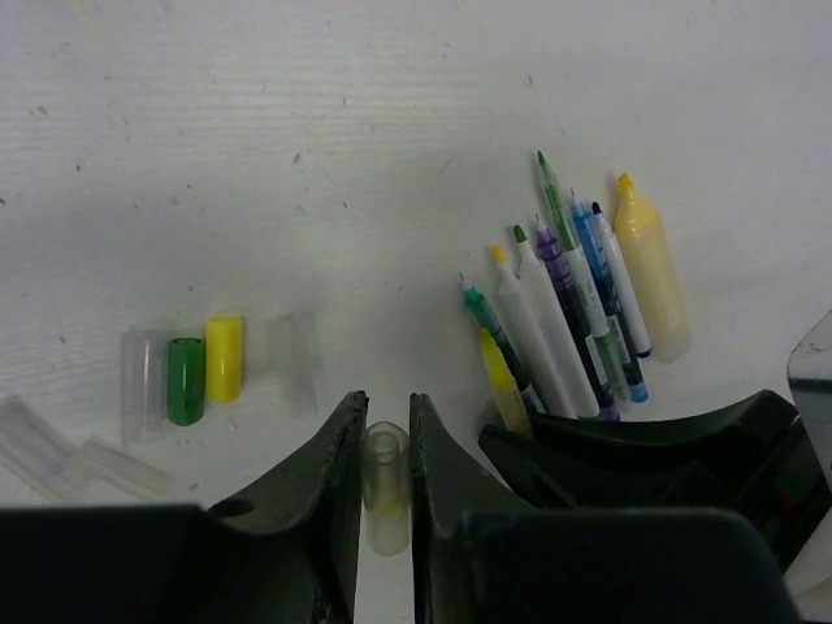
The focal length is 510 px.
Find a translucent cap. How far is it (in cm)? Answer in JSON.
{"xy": [385, 460], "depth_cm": 12.3}
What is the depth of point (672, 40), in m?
0.23
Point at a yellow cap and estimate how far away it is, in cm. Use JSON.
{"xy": [224, 330], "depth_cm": 18.3}
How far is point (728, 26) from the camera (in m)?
0.24
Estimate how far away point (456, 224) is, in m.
0.21
